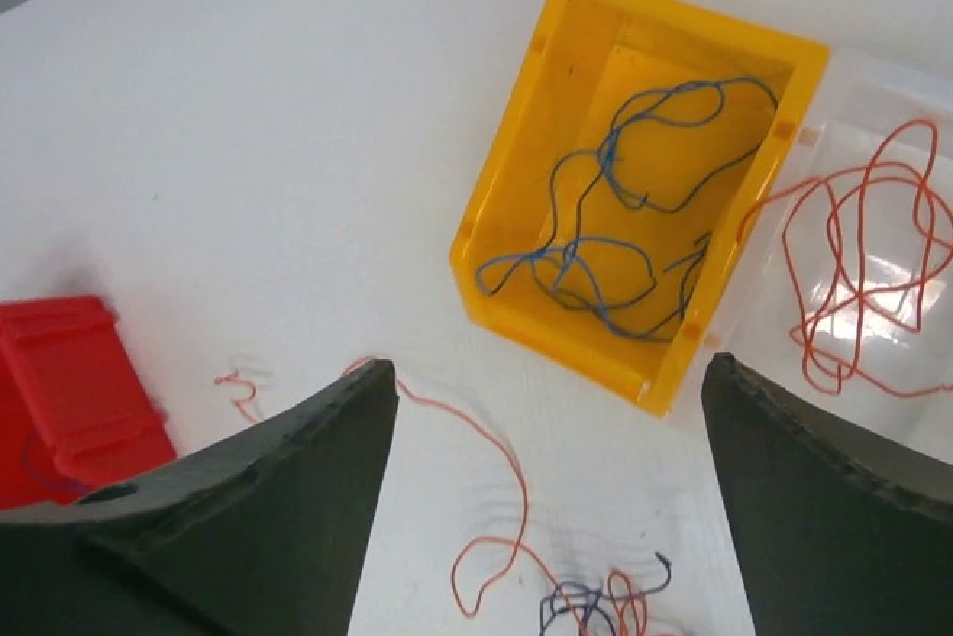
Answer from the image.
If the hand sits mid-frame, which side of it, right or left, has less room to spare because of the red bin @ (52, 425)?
Left.

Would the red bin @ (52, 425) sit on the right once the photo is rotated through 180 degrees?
Yes.

